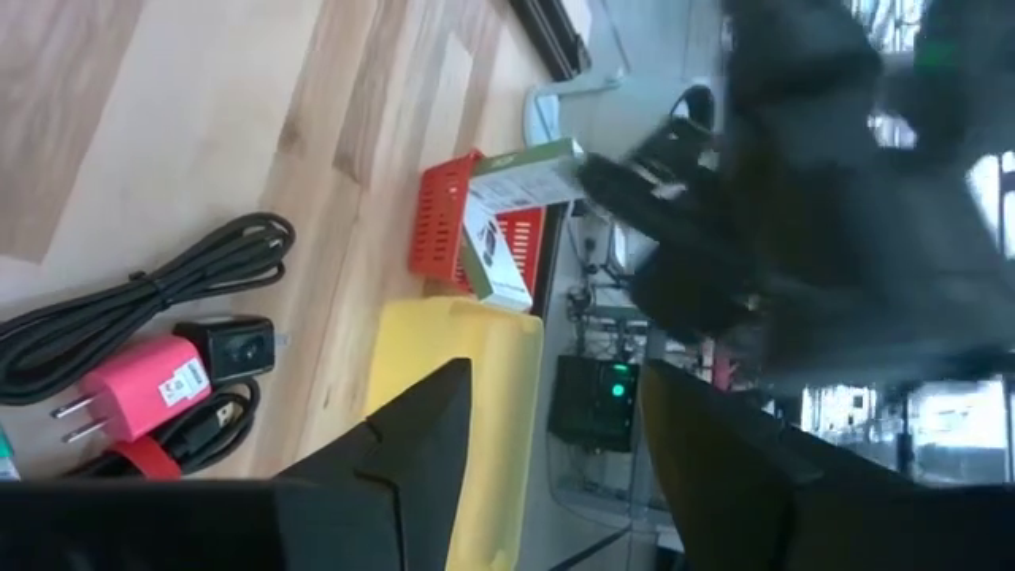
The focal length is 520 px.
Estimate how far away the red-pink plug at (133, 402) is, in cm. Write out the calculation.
Physical size ≈ 3.7 cm
Opposite edges: (108, 359), (151, 431)
Size in the image = sqrt((151 - 108)^2 + (431 - 359)^2) = 84 px
Distance = focal length * physical size / size in the image = 520 * 3.7 / 84 = 22.9 cm
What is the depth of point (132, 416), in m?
0.221
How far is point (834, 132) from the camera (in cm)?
16.6
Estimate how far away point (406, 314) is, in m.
0.397
